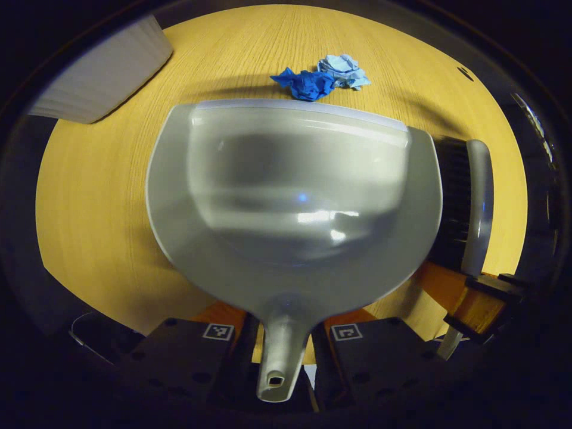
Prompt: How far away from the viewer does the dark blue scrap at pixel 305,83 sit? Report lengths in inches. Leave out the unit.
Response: 4.2

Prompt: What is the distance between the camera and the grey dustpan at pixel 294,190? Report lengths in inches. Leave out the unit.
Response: 5.4

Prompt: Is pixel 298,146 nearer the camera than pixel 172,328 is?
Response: no

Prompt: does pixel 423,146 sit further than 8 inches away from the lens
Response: no

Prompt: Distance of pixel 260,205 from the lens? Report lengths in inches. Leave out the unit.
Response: 5.4

